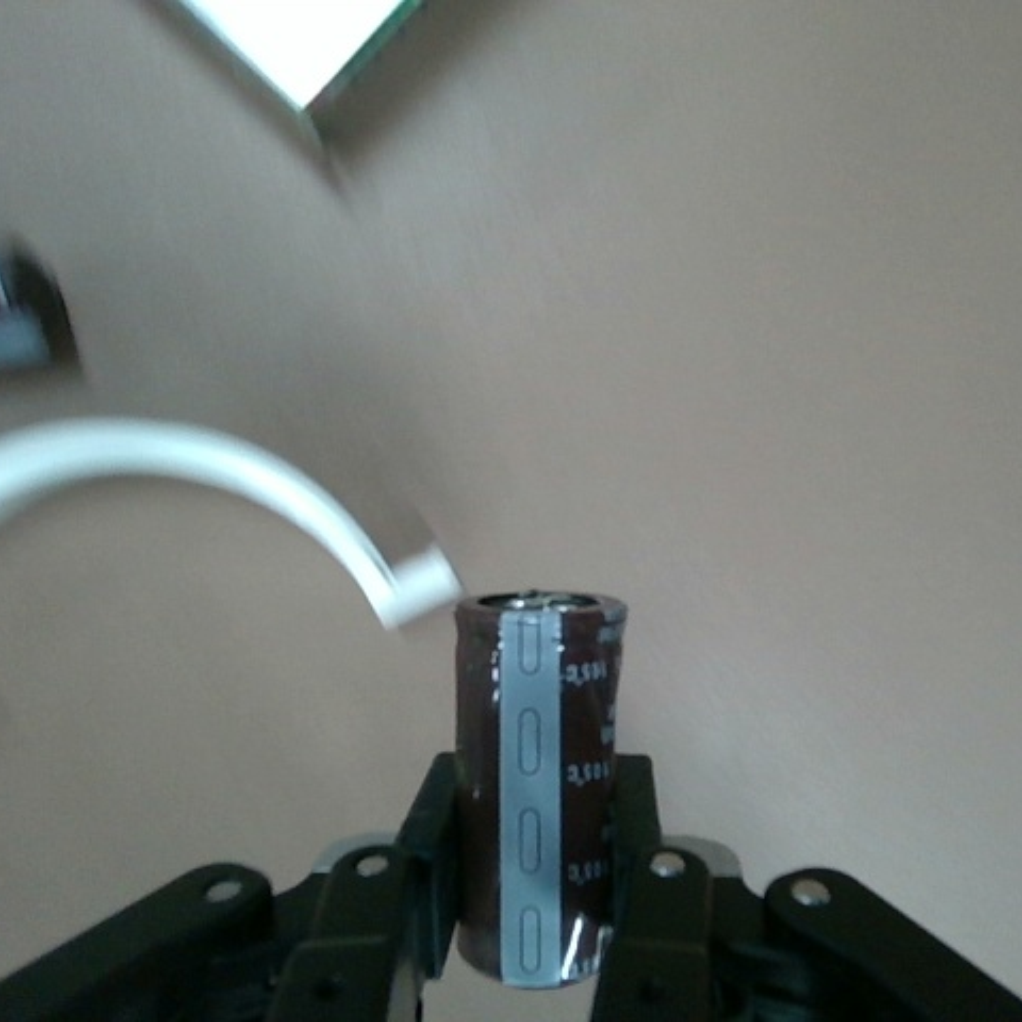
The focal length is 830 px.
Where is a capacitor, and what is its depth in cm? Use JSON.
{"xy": [539, 654], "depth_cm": 13.0}
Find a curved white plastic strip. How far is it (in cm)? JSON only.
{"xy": [5, 473], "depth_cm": 22.6}
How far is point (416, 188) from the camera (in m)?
0.257
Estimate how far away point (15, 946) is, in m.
0.261
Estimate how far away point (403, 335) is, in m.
0.260
